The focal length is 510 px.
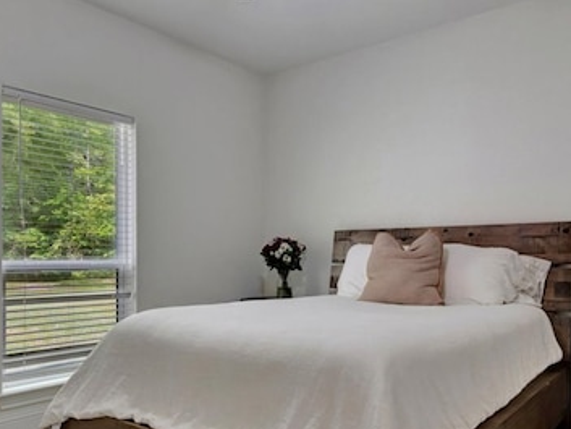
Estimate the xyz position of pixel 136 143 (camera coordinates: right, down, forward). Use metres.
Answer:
(-1.01, -0.47, 3.56)

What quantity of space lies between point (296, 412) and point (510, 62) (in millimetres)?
2784

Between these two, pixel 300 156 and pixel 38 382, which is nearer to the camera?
pixel 38 382

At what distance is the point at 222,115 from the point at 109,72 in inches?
40.3

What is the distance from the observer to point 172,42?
3857 mm

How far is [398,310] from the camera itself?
249 centimetres

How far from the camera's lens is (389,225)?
3.72m

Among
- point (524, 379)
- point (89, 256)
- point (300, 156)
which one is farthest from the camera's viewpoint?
point (300, 156)

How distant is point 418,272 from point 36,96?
242 centimetres

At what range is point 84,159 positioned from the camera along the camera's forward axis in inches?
129

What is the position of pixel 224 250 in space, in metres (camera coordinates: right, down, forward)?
(-0.50, 0.30, 4.15)

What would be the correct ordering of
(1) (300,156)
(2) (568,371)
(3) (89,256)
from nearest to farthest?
(2) (568,371) → (3) (89,256) → (1) (300,156)

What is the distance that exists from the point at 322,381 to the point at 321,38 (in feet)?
9.84

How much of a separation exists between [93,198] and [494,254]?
249cm

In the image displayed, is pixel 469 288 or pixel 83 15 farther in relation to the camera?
pixel 83 15

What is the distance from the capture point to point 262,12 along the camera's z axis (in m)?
3.45

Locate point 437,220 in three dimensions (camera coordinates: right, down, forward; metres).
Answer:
(1.05, 0.05, 3.50)

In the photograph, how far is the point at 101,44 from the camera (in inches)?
134

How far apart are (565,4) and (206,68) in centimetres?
250

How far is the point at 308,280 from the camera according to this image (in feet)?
13.7

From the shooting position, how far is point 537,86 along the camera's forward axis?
3.16 metres

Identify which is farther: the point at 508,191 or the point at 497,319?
the point at 508,191

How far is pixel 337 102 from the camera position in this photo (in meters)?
4.13
